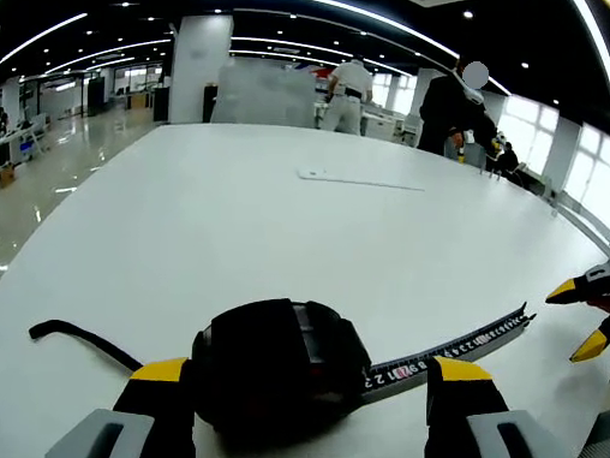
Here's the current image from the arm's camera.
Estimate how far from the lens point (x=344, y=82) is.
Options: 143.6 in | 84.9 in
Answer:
84.9 in
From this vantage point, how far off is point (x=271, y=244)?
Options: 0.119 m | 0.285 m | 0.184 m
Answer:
0.285 m
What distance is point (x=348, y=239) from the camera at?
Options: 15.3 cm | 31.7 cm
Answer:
31.7 cm
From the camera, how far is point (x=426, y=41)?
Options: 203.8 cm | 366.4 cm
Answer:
366.4 cm
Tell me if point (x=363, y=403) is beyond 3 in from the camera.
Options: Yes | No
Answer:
Yes
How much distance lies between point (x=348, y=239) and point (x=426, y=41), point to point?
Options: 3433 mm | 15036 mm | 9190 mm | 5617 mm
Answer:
5617 mm
